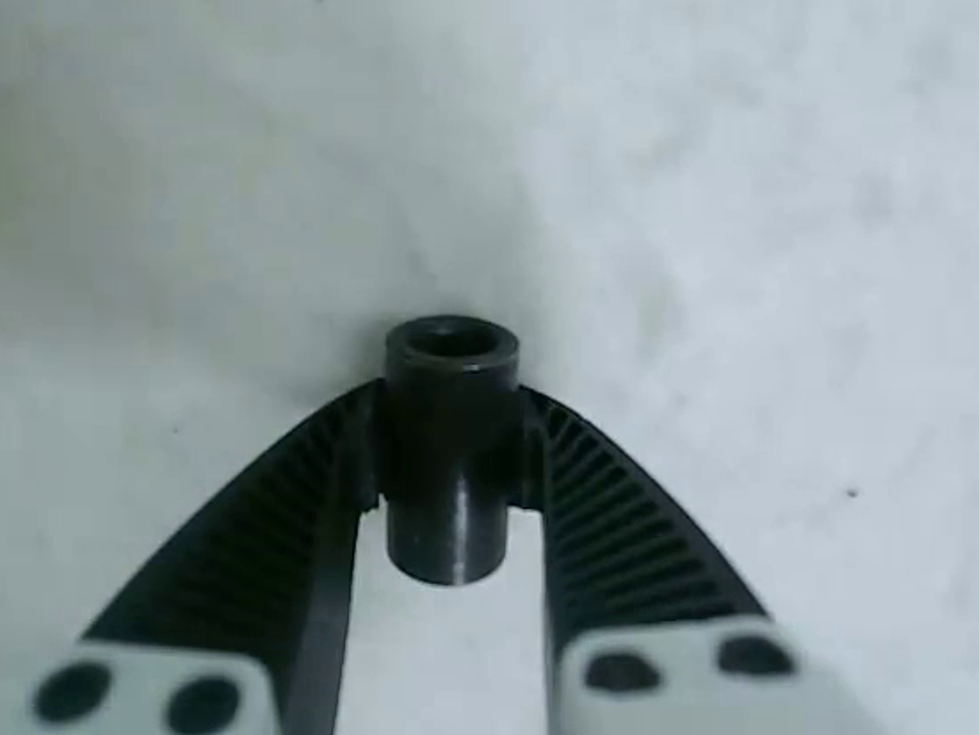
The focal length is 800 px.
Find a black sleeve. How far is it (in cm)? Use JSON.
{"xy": [453, 449], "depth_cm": 11.8}
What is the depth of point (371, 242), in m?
0.128
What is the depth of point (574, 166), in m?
0.121
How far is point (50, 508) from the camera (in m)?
0.156
